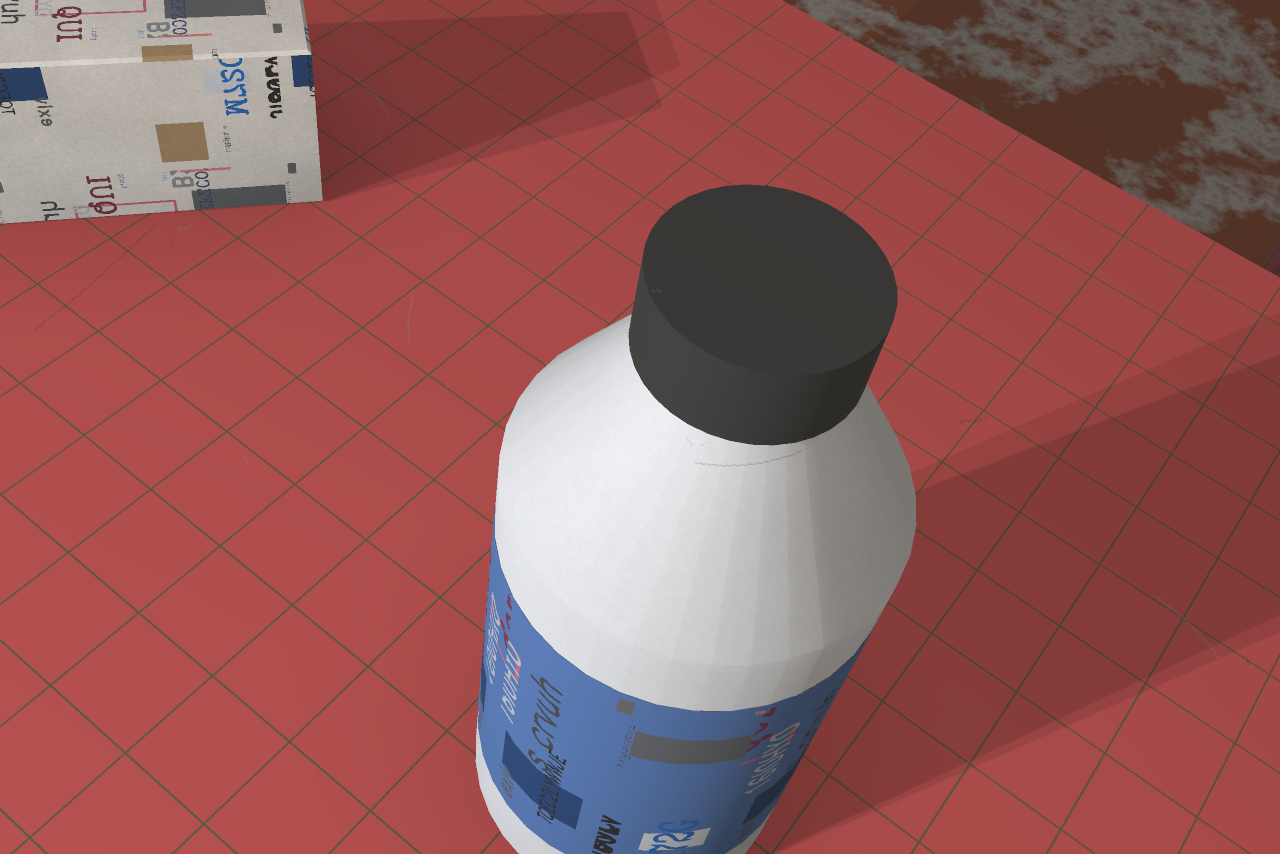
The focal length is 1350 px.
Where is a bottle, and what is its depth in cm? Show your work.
Position in the image: (692, 536)
Edge pixels: (495, 507), (912, 542)
Size in pixels = sqrt((912 - 495)^2 + (542 - 507)^2) = 418 px
Real size ≈ 5.6 cm
Distance from the camera = focal length * real size / size in pixels = 1350 * 5.6 / 418 = 18.1 cm
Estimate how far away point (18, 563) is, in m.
0.27
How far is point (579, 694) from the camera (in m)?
0.19
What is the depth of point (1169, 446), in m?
0.33
